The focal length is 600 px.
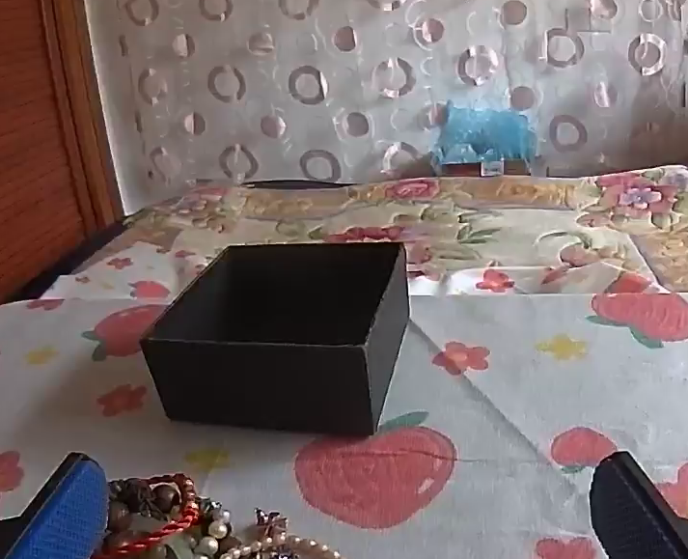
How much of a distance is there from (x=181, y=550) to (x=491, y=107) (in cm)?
208.3

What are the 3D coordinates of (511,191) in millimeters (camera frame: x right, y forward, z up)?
(407, 1399, 215)

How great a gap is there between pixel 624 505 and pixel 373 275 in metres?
0.308

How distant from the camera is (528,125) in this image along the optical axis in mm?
2026

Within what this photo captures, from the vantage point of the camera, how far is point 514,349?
358mm

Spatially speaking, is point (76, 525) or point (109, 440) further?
point (109, 440)

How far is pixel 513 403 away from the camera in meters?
0.313

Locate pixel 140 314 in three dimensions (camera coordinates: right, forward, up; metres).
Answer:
(-0.168, 0.472, -0.028)

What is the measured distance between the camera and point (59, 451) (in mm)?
316

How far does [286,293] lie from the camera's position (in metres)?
0.409

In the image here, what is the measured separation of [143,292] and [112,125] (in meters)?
1.527

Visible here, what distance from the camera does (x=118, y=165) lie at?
2.391 m

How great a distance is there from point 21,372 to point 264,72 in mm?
1926

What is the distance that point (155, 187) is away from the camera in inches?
94.75

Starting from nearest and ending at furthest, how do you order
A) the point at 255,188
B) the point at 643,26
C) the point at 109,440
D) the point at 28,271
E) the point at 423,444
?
the point at 423,444, the point at 109,440, the point at 28,271, the point at 255,188, the point at 643,26

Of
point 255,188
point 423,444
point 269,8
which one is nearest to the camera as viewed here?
point 423,444

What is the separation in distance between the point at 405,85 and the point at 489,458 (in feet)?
6.495

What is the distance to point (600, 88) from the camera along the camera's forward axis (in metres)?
1.917

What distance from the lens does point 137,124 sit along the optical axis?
2299mm

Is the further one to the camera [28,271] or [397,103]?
[397,103]

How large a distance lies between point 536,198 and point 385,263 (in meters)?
1.074

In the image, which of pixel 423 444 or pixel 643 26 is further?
pixel 643 26

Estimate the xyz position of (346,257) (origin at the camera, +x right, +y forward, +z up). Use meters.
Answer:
(0.002, 0.394, 0.015)
